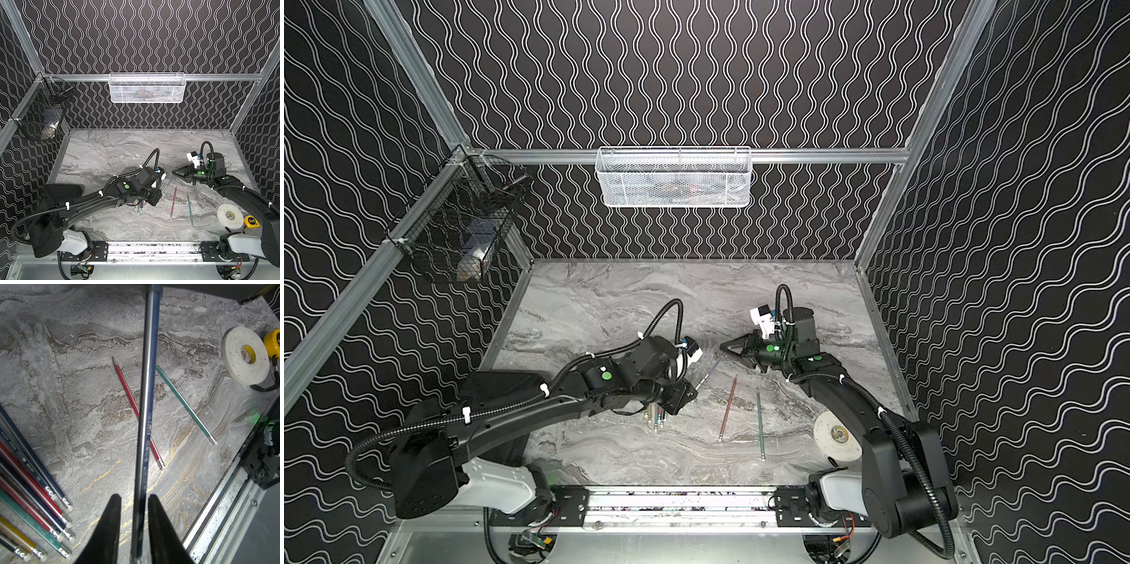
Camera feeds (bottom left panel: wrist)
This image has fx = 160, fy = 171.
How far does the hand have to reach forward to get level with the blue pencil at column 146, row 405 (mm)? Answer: 10 mm
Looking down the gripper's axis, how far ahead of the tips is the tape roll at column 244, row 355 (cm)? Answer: 29.9 cm
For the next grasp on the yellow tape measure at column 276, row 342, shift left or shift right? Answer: Right
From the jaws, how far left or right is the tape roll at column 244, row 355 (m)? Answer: Right: 0.238 m
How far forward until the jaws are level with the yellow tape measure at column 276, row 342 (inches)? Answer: 12.1 in
